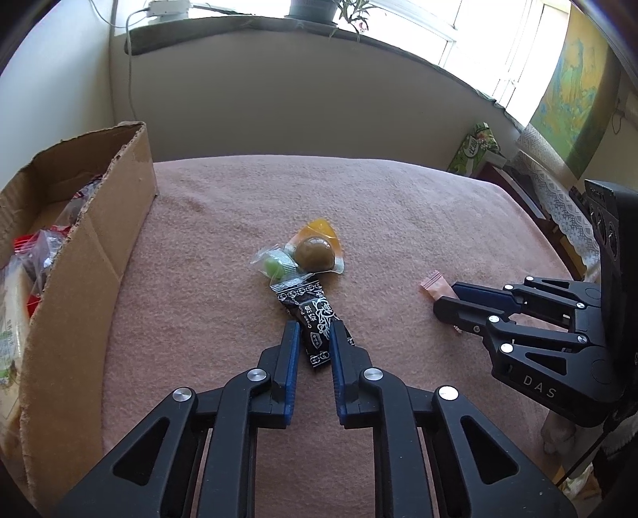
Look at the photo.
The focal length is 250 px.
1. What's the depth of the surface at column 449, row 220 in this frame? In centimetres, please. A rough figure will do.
~23 cm.
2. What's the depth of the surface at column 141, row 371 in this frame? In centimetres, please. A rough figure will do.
~9 cm.
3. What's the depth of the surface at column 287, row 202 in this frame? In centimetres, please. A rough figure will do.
~19 cm.
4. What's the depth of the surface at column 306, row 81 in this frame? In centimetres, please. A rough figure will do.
~49 cm.
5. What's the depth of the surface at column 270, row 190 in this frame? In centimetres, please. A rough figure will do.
~20 cm.
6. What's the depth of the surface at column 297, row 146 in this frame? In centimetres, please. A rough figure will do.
~64 cm.
